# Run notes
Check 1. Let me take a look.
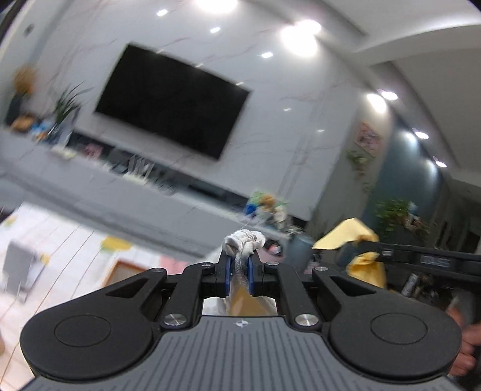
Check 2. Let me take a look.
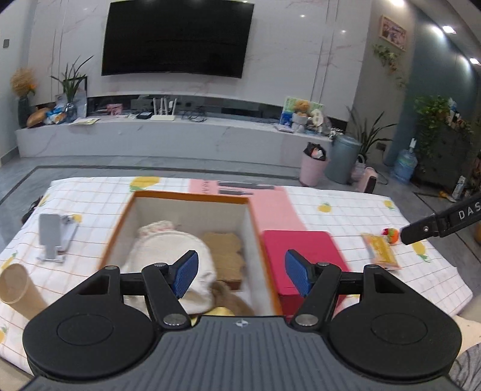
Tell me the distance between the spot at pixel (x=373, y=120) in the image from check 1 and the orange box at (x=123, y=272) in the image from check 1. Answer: 289 cm
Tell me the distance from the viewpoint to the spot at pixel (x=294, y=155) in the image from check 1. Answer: 214 cm
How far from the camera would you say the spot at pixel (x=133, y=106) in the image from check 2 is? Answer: 167 cm
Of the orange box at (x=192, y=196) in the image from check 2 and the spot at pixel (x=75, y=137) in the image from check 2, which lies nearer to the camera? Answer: the orange box at (x=192, y=196) in the image from check 2
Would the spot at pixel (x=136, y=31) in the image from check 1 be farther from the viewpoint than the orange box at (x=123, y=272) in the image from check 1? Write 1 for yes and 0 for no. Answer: 1
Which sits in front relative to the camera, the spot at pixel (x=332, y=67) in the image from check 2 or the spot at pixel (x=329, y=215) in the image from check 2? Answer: the spot at pixel (x=329, y=215) in the image from check 2
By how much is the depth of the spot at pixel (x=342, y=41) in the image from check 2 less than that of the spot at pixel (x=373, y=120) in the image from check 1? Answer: 73 cm
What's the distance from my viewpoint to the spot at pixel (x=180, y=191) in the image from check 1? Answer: 192 cm
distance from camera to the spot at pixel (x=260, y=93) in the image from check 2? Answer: 181 cm
